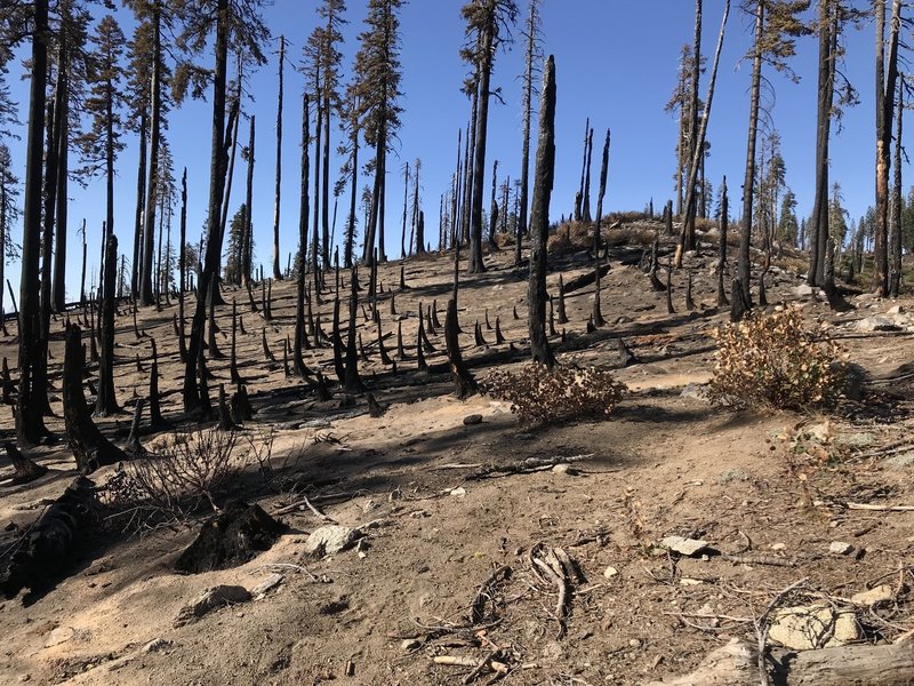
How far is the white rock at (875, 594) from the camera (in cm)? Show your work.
Edges: (852, 602), (894, 590)
True span ≈ 21.1 cm
Span in the image = √((894 − 852)² + (602 − 590)²) = 44 px
Focal length ≈ 610 px
Distance from the camera = focal length × true span / span in the image = 610 × 21.1 / 44 = 292.5 cm
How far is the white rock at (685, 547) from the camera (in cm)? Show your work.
Edges: (660, 542), (708, 548)
True span ≈ 30.5 cm
Span in the image = √((708 − 660)² + (548 − 542)²) = 48 px
Distance from the camera = focal length × true span / span in the image = 610 × 30.5 / 48 = 387.6 cm
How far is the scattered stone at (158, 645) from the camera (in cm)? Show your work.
Edges: (143, 651), (171, 641)
True span ≈ 19.3 cm
Span in the image = √((171 − 143)² + (651 − 641)²) = 30 px
Distance from the camera = focal length × true span / span in the image = 610 × 19.3 / 30 = 392.4 cm
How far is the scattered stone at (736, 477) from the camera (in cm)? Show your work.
Edges: (718, 480), (750, 475)
True span ≈ 25.9 cm
Span in the image = √((750 − 718)² + (480 − 475)²) = 32 px
Distance from the camera = focal length × true span / span in the image = 610 × 25.9 / 32 = 493.7 cm
